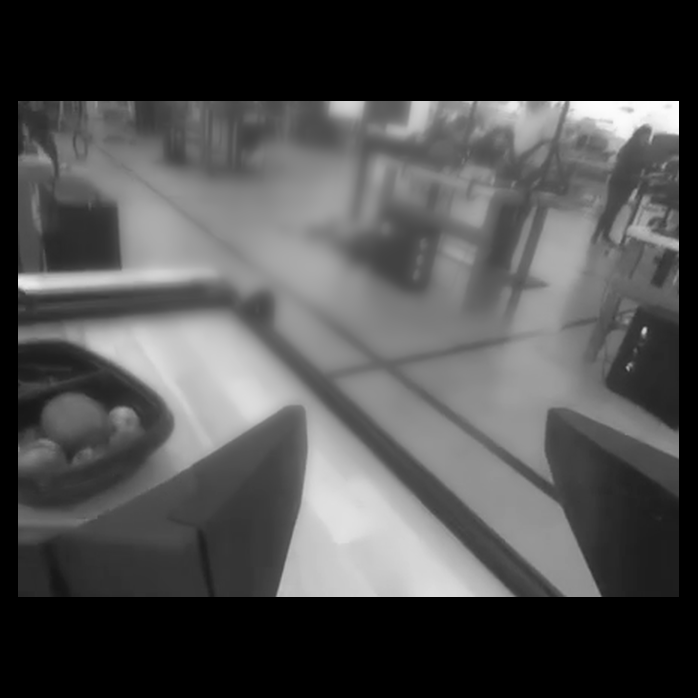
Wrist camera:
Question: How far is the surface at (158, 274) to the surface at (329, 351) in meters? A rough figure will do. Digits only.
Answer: 1.5

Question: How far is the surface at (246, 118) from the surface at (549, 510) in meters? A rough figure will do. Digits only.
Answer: 4.2

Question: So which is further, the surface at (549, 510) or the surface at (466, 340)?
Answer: surface at (466, 340)

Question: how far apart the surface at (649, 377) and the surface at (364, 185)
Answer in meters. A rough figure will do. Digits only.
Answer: 2.5

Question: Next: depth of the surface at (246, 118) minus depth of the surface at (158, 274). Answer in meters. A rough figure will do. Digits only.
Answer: 3.6

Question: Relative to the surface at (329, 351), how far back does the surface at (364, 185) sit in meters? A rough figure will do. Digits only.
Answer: 1.5

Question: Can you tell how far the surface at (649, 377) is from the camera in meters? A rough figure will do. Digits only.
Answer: 2.2

